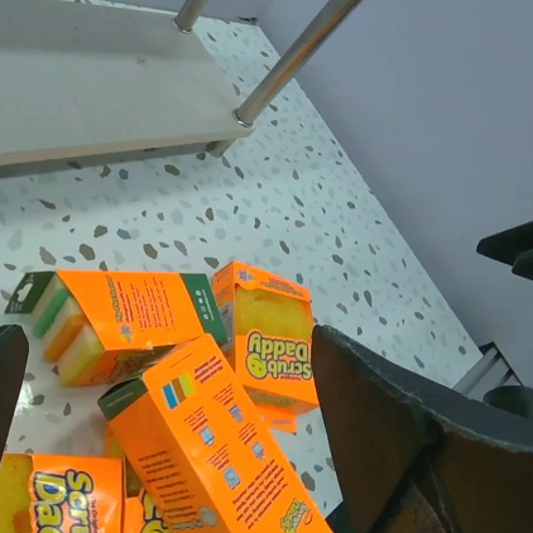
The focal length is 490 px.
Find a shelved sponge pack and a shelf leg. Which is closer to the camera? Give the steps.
Shelved sponge pack: pixel (102, 323), depth: about 35.6 cm
Shelf leg: pixel (282, 77), depth: about 55.5 cm
Depths: 35.6 < 55.5
Closer: shelved sponge pack
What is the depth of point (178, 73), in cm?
58.9
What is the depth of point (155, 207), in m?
0.550
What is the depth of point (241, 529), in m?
0.294
